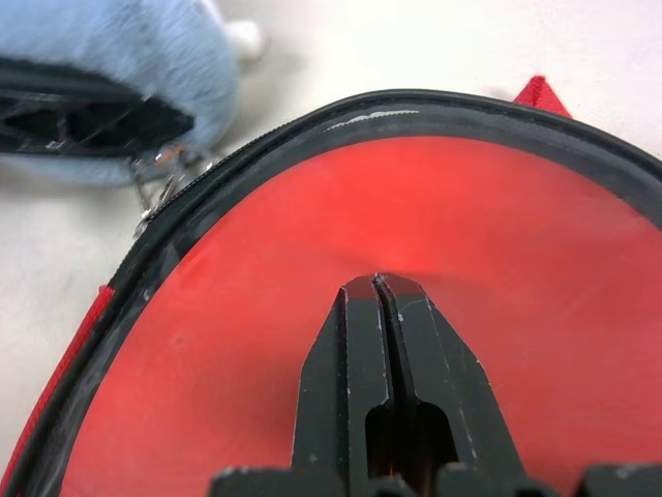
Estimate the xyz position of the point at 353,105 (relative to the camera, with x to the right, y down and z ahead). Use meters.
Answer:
(0.009, -0.046, 0.131)

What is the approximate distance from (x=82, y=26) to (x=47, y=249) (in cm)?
8.4

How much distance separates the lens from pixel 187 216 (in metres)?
0.123

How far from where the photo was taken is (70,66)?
0.381ft

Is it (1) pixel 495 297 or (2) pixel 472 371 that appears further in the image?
(1) pixel 495 297

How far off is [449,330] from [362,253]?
1.85 inches

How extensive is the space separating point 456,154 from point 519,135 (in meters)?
0.021

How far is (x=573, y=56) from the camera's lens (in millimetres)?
154

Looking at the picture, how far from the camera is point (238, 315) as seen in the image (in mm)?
111

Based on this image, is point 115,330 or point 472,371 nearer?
point 472,371

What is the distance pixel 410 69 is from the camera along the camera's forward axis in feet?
0.541

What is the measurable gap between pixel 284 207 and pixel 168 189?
0.050 metres

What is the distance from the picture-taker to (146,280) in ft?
0.385

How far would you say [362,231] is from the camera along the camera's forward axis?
0.118 meters

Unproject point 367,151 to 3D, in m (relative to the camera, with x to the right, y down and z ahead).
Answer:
(0.013, -0.030, 0.128)

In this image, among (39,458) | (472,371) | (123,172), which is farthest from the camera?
(123,172)

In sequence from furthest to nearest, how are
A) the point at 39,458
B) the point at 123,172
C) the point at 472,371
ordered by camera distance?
1. the point at 123,172
2. the point at 39,458
3. the point at 472,371

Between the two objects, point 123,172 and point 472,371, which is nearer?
point 472,371

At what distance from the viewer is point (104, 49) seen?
0.386 ft

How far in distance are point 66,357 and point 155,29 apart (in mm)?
98

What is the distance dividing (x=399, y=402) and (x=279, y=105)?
13.1cm

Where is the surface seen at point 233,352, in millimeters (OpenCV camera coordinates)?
(-24, 28, 108)

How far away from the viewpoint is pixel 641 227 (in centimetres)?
11.0
